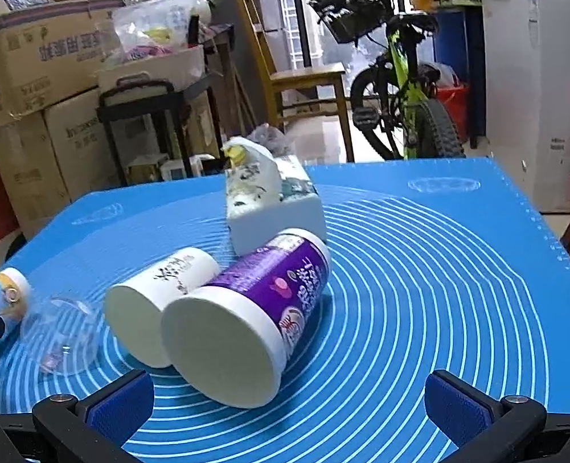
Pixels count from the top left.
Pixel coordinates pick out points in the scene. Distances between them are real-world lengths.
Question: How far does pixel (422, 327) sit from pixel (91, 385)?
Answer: ~25.5 centimetres

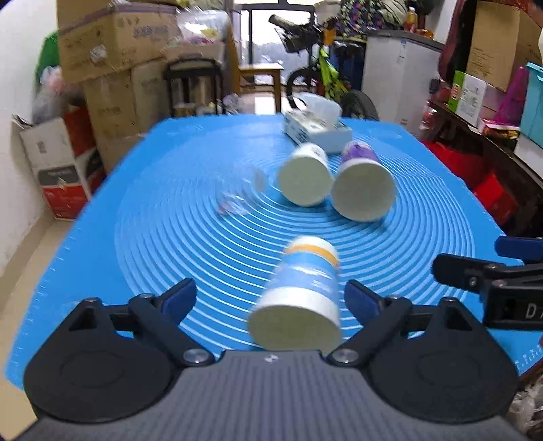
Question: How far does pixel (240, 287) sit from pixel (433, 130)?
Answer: ~134.9 centimetres

